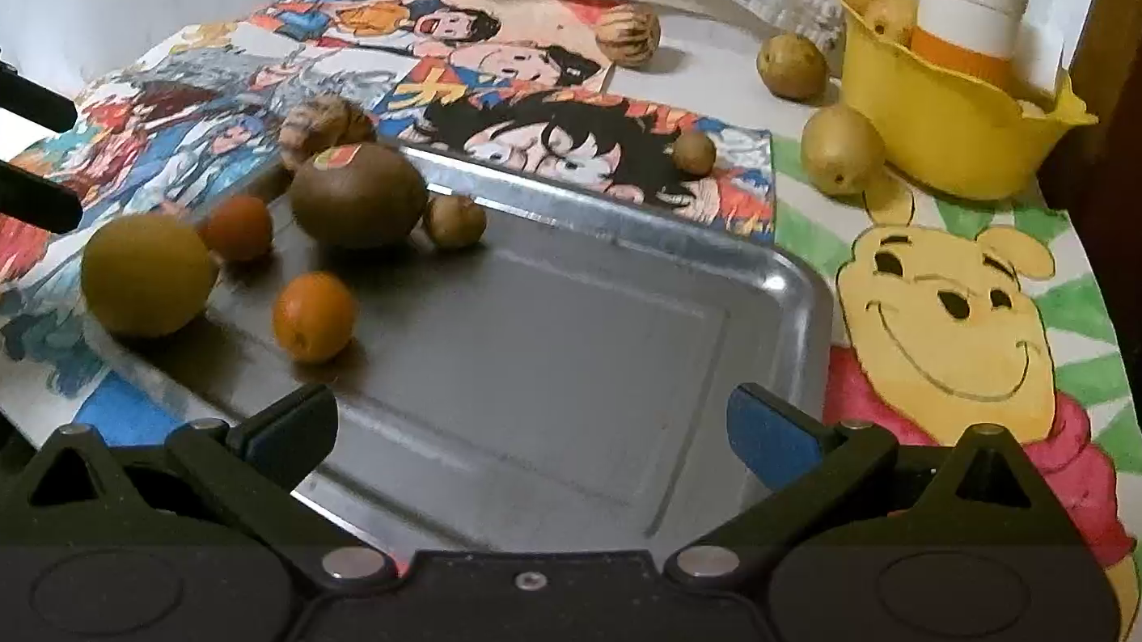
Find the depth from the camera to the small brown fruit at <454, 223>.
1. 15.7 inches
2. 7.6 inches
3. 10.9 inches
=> 3
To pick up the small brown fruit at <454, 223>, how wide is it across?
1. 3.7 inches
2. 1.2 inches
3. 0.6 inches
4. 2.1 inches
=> 2
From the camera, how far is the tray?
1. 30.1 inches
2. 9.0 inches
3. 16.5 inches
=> 2
